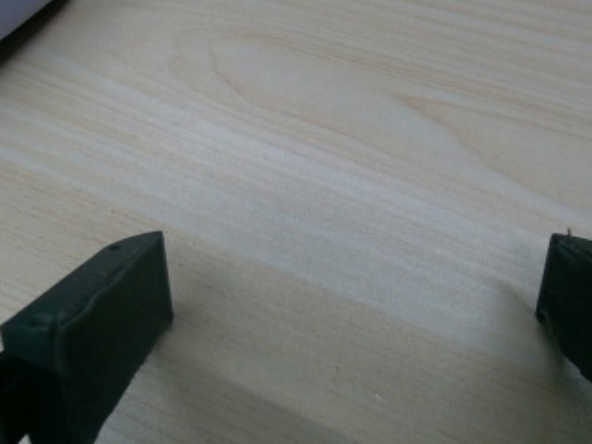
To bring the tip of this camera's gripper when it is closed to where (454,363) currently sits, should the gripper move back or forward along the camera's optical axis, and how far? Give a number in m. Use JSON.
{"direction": "back", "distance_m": 0.020}

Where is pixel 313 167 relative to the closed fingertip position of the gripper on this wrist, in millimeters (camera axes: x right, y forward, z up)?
(-10, 8, 23)

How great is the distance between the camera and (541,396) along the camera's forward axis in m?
0.087

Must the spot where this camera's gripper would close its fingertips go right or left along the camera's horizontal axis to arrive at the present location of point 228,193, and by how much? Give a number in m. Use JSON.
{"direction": "left", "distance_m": 0.034}

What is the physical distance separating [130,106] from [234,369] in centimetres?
9.2

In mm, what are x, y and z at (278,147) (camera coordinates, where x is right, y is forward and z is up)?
(-5, 124, 23)

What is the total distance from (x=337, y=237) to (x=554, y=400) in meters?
0.063

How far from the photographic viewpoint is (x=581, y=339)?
2.83 inches

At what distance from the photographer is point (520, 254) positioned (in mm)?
104

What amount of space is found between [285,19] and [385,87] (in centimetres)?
5.0

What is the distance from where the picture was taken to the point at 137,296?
0.073 m

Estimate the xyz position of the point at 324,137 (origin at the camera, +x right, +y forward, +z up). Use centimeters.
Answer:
(0.9, 12.5, 2.6)

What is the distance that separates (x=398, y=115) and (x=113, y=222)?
91mm

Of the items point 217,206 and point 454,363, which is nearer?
point 454,363

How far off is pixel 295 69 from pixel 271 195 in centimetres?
5.2

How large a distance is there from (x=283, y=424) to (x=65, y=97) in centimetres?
12.4

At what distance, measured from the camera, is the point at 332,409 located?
89mm

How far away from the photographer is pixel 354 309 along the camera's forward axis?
0.099m

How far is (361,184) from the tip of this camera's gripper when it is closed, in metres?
0.019

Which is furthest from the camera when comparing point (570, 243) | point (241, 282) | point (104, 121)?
point (104, 121)

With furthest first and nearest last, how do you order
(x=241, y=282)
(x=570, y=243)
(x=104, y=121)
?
1. (x=104, y=121)
2. (x=241, y=282)
3. (x=570, y=243)

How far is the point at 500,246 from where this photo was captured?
0.105 m

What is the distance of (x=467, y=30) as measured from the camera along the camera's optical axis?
14.6cm

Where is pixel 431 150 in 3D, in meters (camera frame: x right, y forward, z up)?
(0.042, 0.121, 0.022)

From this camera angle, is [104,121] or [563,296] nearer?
[563,296]

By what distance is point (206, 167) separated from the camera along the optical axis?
122mm

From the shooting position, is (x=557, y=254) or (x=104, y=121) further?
(x=104, y=121)
